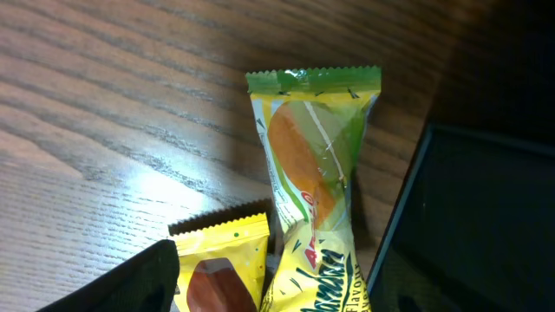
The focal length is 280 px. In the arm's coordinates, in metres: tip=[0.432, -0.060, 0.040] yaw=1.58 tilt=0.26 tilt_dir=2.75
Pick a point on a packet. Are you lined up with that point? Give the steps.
Packet: pixel (313, 103)
Spot straight below the gripper: (267, 201)
Offset right in the picture: about 0.018 m
Offset up in the picture: about 0.049 m
Picture right, in the arm's axes = (cos(yaw), sin(yaw)) = (cos(1.58), sin(1.58)) = (-0.009, 1.000)
Picture up, in the arm's axes = (-sin(yaw), cos(yaw)) = (-1.000, -0.009)
Move = offset right * picture right + offset up * picture up = 0.018 * (-0.009, 1.000) + 0.049 * (-1.000, -0.009) = (-0.049, 0.018) m
Target = tip + move = (0.432, -0.060) + (-0.049, 0.018) = (0.383, -0.042) m
Length of the move = sqrt((-0.049)^2 + 0.018^2) = 0.052 m
Lined up (within 0.02 m)? 0.052 >= 0.02, so no
